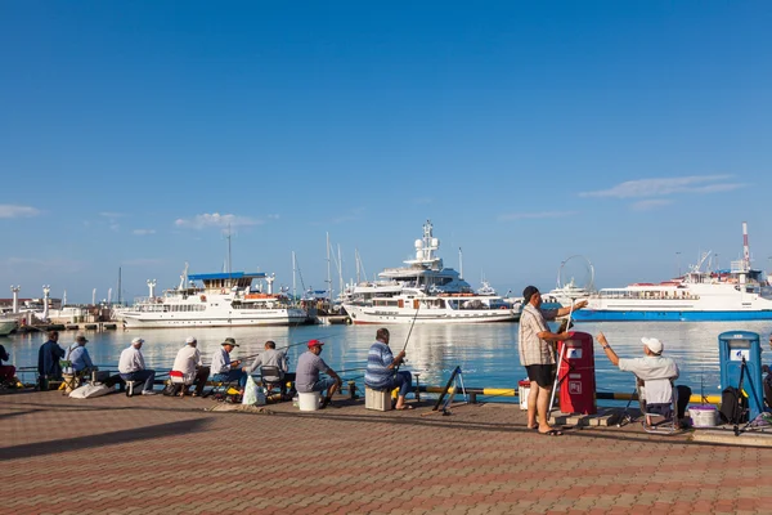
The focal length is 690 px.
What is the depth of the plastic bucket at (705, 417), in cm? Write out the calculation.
Edges: (689, 415), (718, 415)
Actual span ≈ 34.4 cm
Span in the image = 718 - 689 = 29 px
Distance from the camera = focal length * actual span / span in the image = 690 * 34.4 / 29 = 818.5 cm
